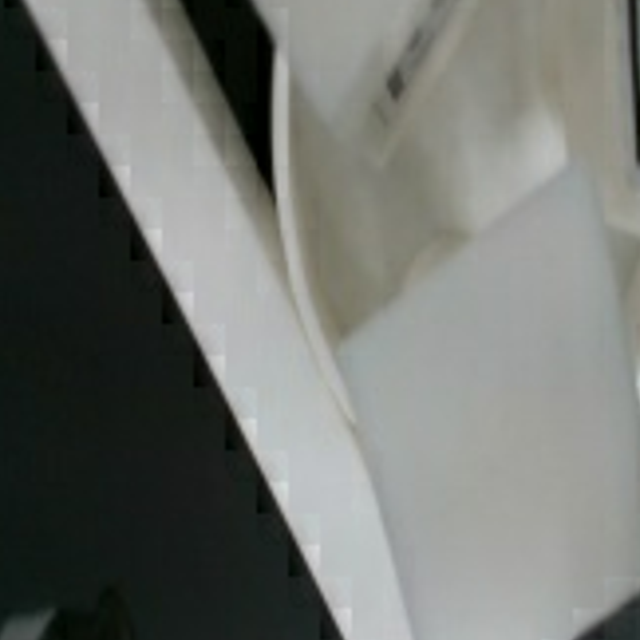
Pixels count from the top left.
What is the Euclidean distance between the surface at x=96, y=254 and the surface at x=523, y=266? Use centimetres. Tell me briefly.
13.1 centimetres
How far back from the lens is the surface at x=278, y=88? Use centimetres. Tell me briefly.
It's roughly 14.4 centimetres from the lens.
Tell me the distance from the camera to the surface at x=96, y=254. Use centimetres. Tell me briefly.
17.7 centimetres from the camera.
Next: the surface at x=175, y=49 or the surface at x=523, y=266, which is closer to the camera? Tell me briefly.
Going with the surface at x=523, y=266.
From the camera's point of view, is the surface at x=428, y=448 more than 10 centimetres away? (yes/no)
No.
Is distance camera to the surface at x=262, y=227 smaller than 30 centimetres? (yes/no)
Yes.
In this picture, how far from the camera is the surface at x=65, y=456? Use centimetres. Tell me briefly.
Its depth is about 18.7 centimetres.
